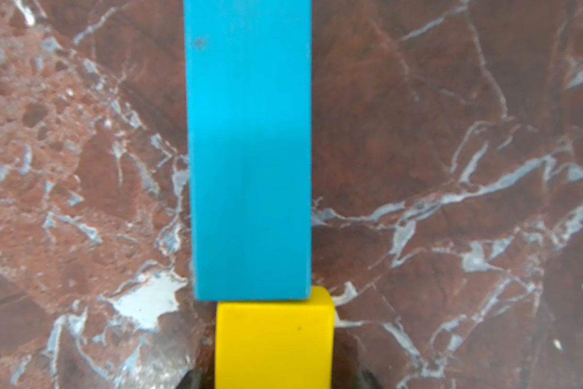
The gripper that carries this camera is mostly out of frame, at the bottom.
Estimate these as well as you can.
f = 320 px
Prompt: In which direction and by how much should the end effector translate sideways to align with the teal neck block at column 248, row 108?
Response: Left by 0.008 meters

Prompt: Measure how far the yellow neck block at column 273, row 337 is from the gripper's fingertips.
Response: About 0.022 meters

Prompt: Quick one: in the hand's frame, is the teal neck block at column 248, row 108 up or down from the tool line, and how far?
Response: Up by 0.071 meters

